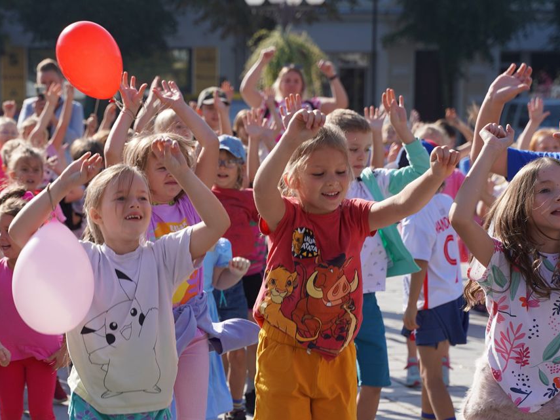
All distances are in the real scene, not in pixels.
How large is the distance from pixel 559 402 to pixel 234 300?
2673mm

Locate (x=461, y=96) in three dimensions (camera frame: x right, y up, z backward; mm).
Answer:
(7215, 4506, -37537)

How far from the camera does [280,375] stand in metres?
3.83

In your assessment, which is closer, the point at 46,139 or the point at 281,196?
the point at 281,196

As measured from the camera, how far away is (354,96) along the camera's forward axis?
37478 mm

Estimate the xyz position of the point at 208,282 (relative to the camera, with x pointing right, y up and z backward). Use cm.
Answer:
(-38, -39, -507)

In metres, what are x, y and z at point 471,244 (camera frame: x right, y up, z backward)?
(0.76, -0.14, -3.75)

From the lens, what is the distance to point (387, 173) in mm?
5374

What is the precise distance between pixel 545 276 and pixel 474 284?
33 cm

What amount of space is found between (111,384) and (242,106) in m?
14.3

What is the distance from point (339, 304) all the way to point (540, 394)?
863 mm

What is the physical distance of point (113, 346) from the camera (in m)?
3.55

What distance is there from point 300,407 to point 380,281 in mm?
1405

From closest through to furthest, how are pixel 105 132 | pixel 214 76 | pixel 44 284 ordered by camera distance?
pixel 44 284 → pixel 105 132 → pixel 214 76

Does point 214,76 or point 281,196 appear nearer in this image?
point 281,196

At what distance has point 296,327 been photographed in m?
3.83

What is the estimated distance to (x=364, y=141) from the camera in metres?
5.16

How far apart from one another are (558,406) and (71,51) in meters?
2.78

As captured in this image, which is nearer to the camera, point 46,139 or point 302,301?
point 302,301

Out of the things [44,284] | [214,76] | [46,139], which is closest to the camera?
[44,284]

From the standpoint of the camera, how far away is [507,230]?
3.88 m

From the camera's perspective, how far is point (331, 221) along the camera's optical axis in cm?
391

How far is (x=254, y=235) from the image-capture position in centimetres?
622
